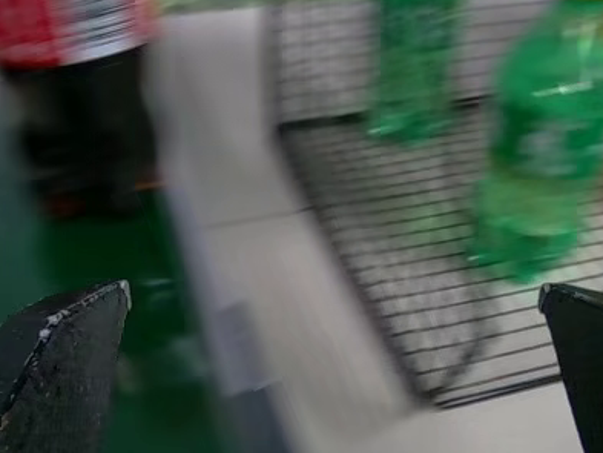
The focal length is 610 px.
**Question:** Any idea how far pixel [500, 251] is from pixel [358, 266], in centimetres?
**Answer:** roughly 7.2 centimetres

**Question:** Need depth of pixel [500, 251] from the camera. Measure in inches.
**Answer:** roughly 12.1 inches

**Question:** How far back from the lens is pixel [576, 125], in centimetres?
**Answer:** roughly 25.8 centimetres

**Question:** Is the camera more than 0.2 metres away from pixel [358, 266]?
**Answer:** yep

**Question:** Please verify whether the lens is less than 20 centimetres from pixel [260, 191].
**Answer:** nope

